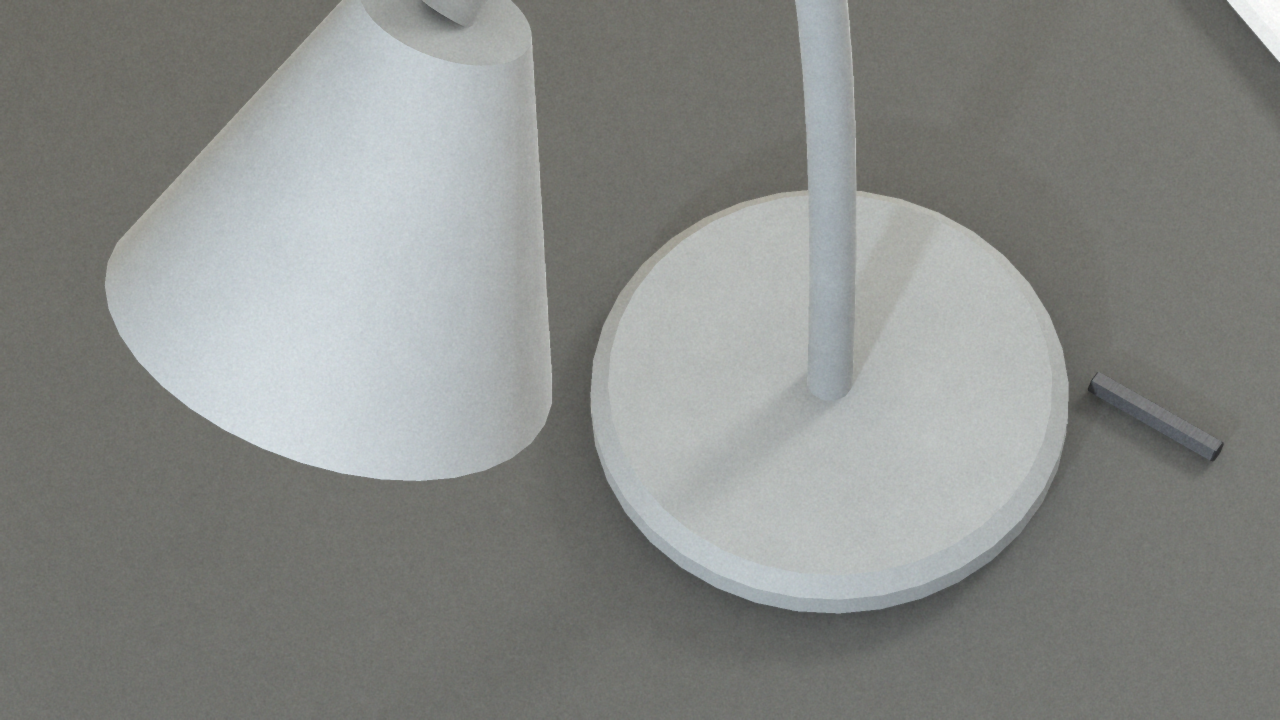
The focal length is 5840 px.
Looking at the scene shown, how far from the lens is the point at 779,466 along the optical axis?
1646 mm

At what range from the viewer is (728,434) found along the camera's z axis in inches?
65.01

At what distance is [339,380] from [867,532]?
1.209ft

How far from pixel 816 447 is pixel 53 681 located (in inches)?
8.82

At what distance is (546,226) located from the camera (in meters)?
1.71

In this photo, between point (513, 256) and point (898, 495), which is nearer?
point (513, 256)

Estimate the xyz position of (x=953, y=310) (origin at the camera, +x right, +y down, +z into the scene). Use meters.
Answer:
(0.090, -0.014, 1.672)

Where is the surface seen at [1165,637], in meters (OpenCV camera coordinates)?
(0.147, 0.078, 1.637)

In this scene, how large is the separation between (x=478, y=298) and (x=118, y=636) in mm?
369

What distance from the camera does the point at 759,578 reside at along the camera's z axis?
1630 millimetres

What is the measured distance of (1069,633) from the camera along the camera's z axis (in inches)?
64.49

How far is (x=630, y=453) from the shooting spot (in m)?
1.65

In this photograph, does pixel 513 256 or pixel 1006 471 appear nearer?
pixel 513 256

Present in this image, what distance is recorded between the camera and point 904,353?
1.67 m

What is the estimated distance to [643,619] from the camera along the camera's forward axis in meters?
1.64

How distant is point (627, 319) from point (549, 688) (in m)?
0.11

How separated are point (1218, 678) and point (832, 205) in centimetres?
18.2

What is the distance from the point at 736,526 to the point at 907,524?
0.157 ft

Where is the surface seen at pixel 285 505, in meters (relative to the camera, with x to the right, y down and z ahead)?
(-0.101, 0.041, 1.661)

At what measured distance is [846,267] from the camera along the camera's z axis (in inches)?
62.84
